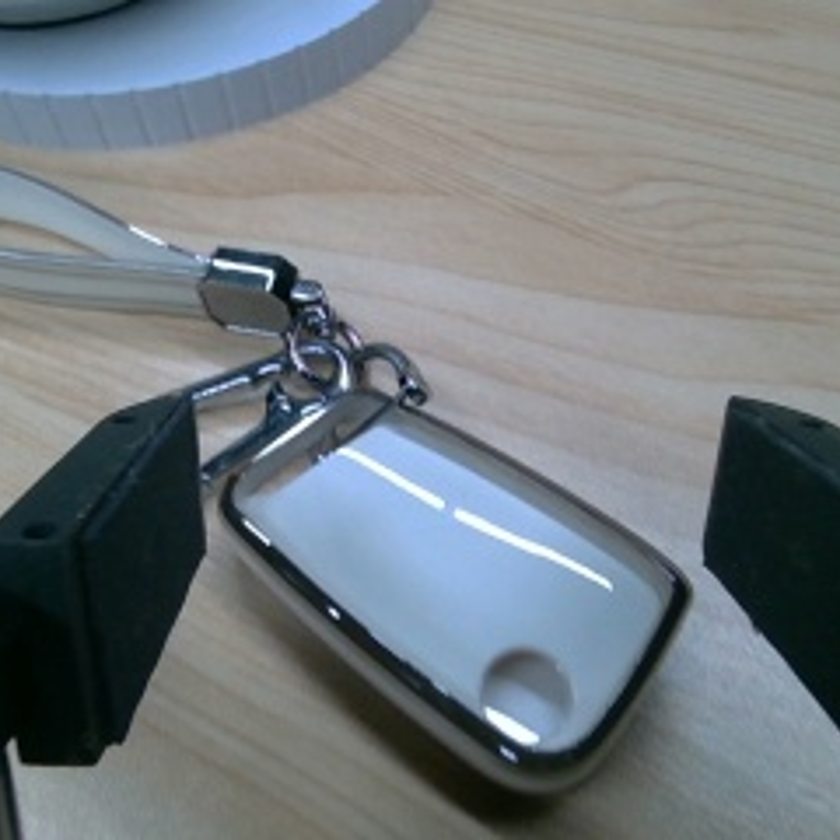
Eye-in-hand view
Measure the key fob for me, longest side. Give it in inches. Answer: About 2.7 inches
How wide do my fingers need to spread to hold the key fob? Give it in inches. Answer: About 1.6 inches
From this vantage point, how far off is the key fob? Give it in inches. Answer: About 4.3 inches
